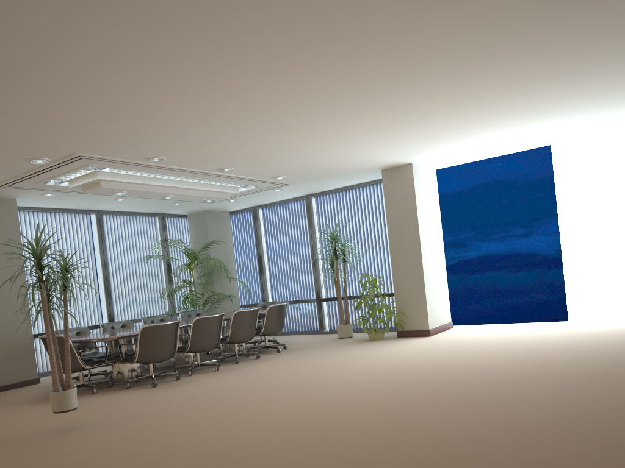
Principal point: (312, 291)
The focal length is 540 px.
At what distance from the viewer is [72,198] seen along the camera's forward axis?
9229mm

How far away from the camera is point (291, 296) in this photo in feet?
40.2

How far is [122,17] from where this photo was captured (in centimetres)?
348

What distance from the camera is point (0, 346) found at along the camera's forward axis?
27.5 ft

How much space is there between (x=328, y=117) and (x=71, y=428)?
14.1 feet

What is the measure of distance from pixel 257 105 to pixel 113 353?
441cm

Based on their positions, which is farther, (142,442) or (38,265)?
(38,265)

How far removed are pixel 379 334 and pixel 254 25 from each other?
21.9ft

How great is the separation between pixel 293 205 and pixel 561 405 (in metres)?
8.54

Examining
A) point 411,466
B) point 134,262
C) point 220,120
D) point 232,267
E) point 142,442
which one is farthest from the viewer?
point 232,267

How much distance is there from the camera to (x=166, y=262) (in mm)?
12032

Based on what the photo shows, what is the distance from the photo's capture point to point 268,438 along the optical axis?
4289 millimetres

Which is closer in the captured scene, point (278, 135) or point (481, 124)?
point (278, 135)

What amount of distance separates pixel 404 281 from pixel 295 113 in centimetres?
453

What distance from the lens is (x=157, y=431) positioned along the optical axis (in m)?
4.90

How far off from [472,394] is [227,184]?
20.3 ft

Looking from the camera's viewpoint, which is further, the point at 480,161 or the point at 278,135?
the point at 480,161

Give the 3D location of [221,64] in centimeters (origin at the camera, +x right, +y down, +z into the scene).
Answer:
(-74, -184, 437)

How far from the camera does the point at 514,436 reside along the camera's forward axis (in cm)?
371

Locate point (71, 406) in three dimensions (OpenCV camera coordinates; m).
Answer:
(-2.35, 1.13, 5.26)

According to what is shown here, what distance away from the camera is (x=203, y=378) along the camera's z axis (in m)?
7.53

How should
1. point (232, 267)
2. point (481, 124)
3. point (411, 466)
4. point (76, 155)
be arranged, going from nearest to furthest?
1. point (411, 466)
2. point (76, 155)
3. point (481, 124)
4. point (232, 267)

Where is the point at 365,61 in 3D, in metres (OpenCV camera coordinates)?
(0.46, -1.98, 4.63)
